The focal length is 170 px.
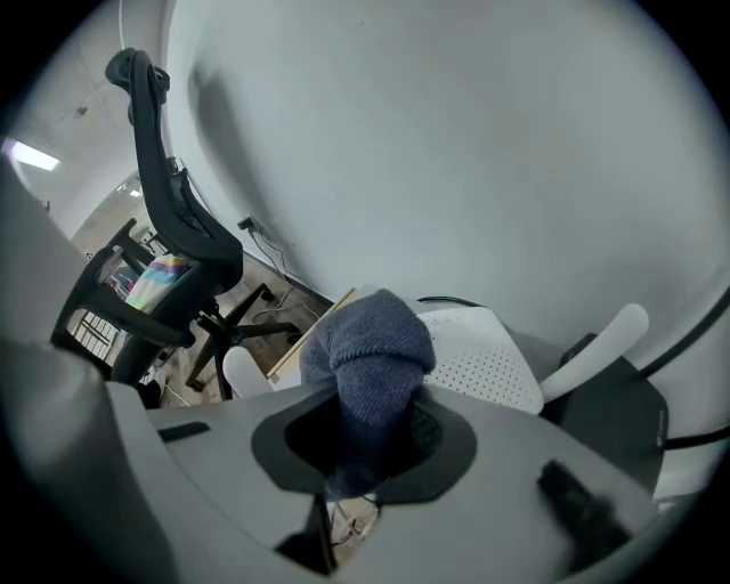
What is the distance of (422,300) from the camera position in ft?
0.991

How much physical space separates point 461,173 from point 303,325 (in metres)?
0.747

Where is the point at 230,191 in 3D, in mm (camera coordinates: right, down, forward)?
(-545, -402, 528)

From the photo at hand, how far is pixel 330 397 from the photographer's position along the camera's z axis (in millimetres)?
74

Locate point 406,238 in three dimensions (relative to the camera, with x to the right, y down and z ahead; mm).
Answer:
(57, -74, 235)

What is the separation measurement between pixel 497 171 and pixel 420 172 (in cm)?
7.7

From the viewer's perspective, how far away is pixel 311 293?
770 mm

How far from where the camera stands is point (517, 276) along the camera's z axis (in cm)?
16.2

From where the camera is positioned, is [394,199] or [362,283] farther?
[362,283]

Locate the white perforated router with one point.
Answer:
(493, 364)

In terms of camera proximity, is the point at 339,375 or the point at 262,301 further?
the point at 262,301

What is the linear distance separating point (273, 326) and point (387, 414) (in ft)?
2.166

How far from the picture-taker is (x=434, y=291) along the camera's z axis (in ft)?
0.901

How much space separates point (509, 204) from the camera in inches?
4.83

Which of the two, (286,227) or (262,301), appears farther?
(262,301)

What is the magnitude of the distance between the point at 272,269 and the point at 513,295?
1.201 meters

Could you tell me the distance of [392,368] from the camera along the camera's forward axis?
0.073 metres

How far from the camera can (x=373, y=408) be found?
69 mm
